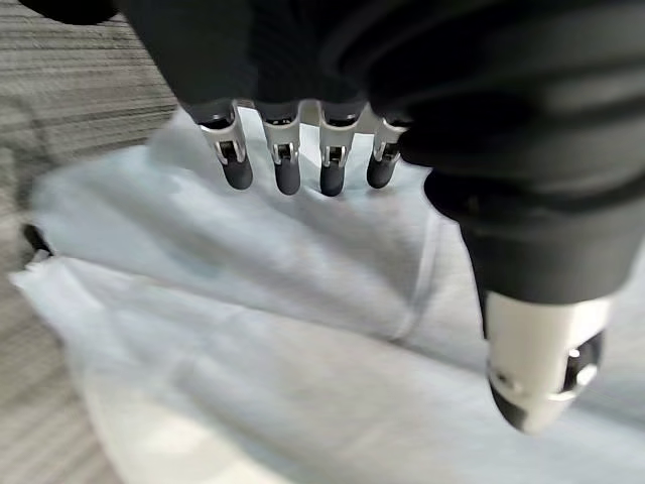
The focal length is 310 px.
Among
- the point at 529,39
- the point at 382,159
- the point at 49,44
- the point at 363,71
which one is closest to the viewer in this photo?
the point at 529,39

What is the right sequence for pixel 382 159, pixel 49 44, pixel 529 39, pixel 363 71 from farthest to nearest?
pixel 49 44 → pixel 382 159 → pixel 363 71 → pixel 529 39

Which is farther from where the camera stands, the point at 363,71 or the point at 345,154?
the point at 345,154

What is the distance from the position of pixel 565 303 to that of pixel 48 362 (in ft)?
2.529

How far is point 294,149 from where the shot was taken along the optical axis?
16.1 centimetres

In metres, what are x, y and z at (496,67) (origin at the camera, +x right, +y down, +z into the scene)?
(0.023, -0.027, 0.044)

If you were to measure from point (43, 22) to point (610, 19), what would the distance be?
700 millimetres

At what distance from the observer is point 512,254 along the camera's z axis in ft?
0.203

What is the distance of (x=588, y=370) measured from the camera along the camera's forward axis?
0.230 ft

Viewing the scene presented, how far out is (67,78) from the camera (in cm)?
49.6

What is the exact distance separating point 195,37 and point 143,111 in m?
0.649

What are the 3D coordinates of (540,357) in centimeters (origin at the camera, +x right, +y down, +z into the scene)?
(4.6, 2.1, 6.9)

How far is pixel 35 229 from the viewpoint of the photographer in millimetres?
513

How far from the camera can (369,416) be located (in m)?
0.165

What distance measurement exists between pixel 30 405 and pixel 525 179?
0.812 metres

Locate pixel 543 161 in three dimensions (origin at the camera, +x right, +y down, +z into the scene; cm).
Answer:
(3.3, -1.5, 4.8)

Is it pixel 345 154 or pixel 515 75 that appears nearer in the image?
pixel 515 75

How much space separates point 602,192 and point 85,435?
2.964 feet

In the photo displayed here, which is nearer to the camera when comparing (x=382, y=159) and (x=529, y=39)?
(x=529, y=39)

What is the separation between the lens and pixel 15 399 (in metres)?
0.542

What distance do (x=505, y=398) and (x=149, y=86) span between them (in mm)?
727

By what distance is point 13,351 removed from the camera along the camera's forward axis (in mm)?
524

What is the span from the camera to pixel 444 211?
71mm
